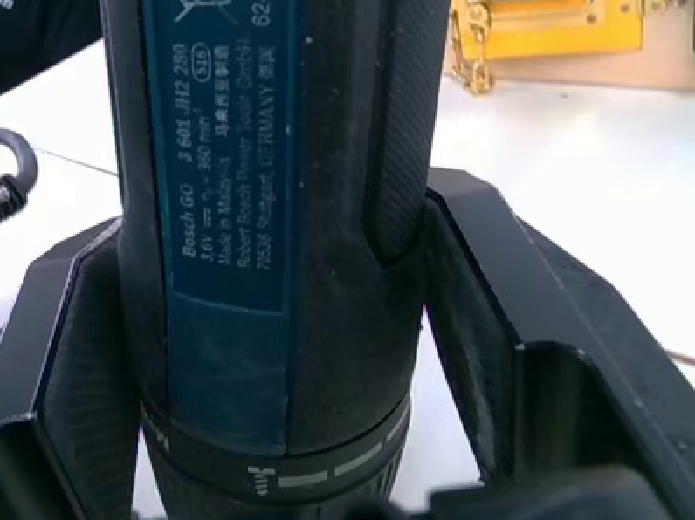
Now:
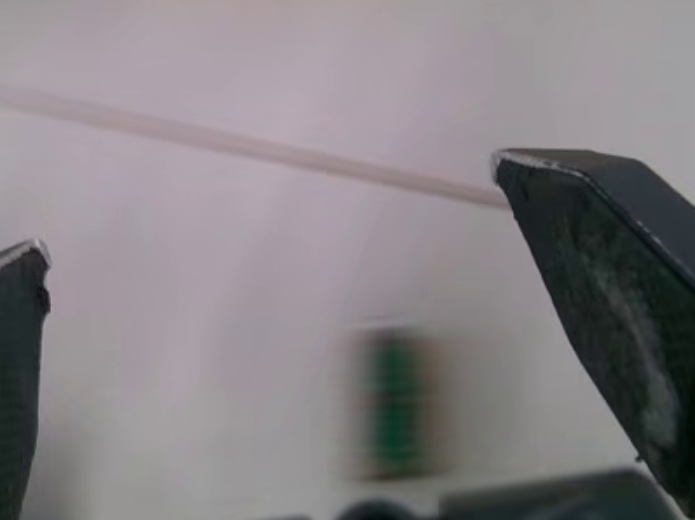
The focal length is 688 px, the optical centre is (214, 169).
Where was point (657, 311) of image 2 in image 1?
on the gripper
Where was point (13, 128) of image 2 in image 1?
hidden
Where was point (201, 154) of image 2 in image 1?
hidden
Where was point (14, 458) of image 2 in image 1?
on the gripper
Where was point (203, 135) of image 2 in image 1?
hidden
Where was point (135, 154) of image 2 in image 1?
hidden
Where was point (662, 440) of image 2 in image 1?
on the gripper
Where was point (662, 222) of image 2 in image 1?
on the gripper
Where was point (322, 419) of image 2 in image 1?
out of view
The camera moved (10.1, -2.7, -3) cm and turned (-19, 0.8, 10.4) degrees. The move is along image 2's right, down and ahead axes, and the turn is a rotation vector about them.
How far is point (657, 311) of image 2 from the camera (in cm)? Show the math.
In image 1: it moves with the camera, so can't triangulate
Depth by eye ≈ 6.6 cm
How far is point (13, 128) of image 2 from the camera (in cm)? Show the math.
In image 1: hidden, so can't triangulate
Depth by eye ≈ 34.2 cm
